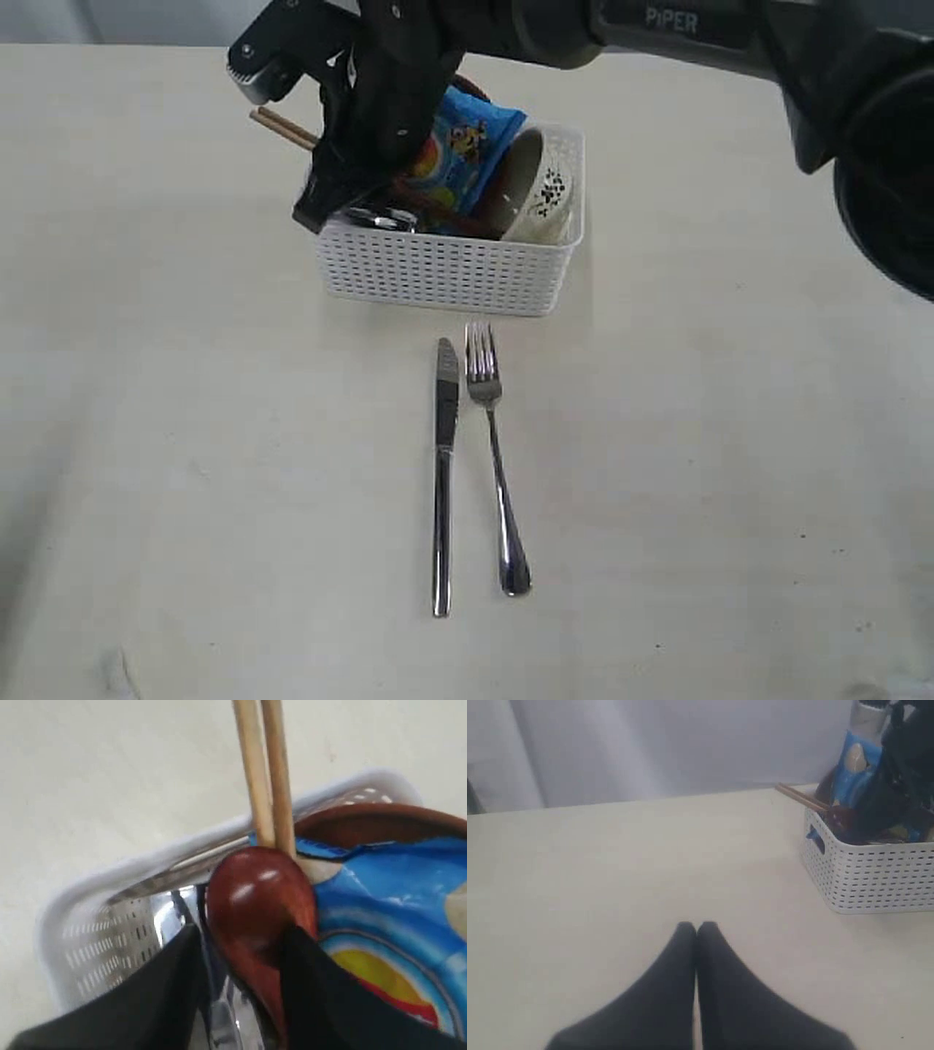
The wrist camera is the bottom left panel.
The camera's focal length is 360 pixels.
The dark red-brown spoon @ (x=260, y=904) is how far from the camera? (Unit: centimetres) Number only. 12
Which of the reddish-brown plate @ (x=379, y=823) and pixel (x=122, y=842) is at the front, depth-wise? reddish-brown plate @ (x=379, y=823)
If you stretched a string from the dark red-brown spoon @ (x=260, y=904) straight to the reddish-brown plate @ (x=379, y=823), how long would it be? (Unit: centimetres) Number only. 5
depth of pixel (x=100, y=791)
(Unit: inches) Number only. 8
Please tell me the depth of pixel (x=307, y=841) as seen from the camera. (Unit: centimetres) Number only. 14
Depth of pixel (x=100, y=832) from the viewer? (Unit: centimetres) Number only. 20
